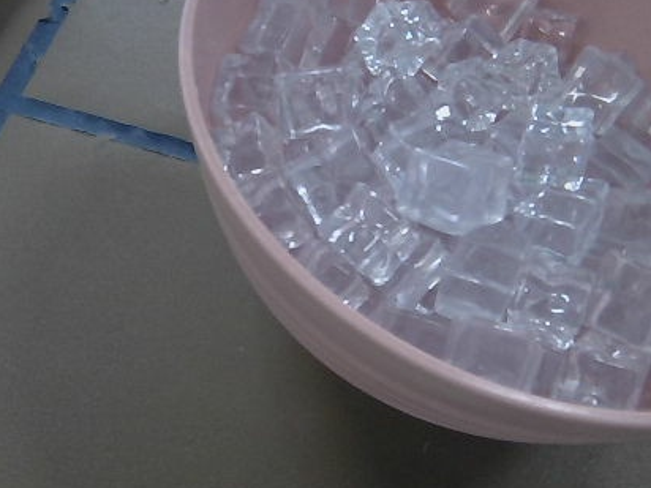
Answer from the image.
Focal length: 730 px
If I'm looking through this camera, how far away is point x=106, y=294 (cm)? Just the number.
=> 25.3
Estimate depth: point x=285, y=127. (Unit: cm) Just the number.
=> 22.5
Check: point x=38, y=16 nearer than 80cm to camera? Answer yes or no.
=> Yes
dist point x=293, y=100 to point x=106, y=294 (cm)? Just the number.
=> 9.4
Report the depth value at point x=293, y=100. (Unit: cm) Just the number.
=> 23.0
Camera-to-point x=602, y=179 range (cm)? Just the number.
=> 24.9
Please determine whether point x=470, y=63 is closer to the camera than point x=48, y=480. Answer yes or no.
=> No
